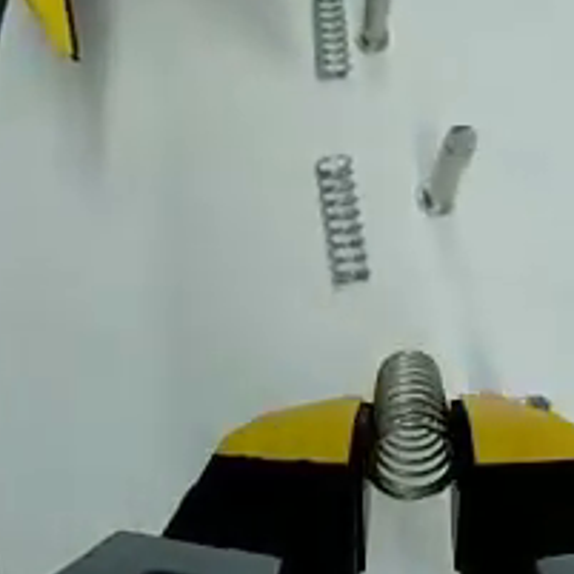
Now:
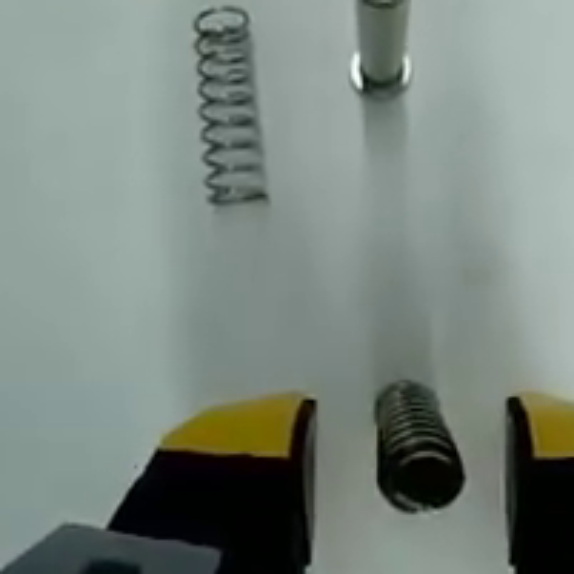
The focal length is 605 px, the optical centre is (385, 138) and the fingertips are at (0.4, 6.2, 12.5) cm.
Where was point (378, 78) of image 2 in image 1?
[440, 201]
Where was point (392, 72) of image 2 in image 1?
[448, 196]
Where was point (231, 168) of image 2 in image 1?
[348, 260]
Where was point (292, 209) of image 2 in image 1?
[385, 288]
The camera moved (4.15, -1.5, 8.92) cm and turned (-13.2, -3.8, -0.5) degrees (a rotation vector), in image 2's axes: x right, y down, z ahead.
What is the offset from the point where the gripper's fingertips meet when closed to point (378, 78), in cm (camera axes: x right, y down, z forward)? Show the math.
Match in image 1: (440, 201)
Lens distortion: small
Corrected for the turn = (440, 201) rotated by (13.2, 3.8, 0.5) degrees = (481, 62)
Disparity in x = 481 - 378 = 103 px
Pixels from centre = 481 - 385 = 96 px
Depth = (focal length * move right - pixels from centre * move ahead) / disparity = (605 * 4.15 - 96 * 8.92) / 103 = (2510.75 - 856.32) / 103 = 1654.43 / 103 = 16.1 cm
Right of the camera = (x - centre x) * depth / focal length = (378 - 385) * 16.1 / 605 = -0.2 cm
Down from the camera = (y - centre y) * depth / focal length = (78 - 138) * 16.1 / 605 = -1.6 cm
Offset = (right, down, depth) - fingertips = (-0.2, -1.6, 16.1) - (0.4, 6.2, 12.5) = (-0.6, -7.8, 3.6) cm
Between the fingers? no
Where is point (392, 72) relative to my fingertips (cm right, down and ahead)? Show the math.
Match in image 1: (448, 196)
Lens distortion: small
Corrected for the turn = (448, 196) rotated by (13.2, 3.8, 0.5) degrees = (490, 57)
Disparity in x = 490 - 392 = 98 px
Pixels from centre = 490 - 385 = 105 px
Depth = (focal length * move right - pixels from centre * move ahead) / disparity = (605 * 4.15 - 105 * 8.92) / 98 = (2510.75 - 936.6) / 98 = 1574.15 / 98 = 16.1 cm
Right of the camera = (x - centre x) * depth / focal length = (392 - 385) * 16.1 / 605 = 0.2 cm
Down from the camera = (y - centre y) * depth / focal length = (72 - 138) * 16.1 / 605 = -1.8 cm
Offset = (right, down, depth) - fingertips = (0.2, -1.8, 16.1) - (0.4, 6.2, 12.5) = (-0.2, -8.0, 3.6) cm
Between the fingers? no
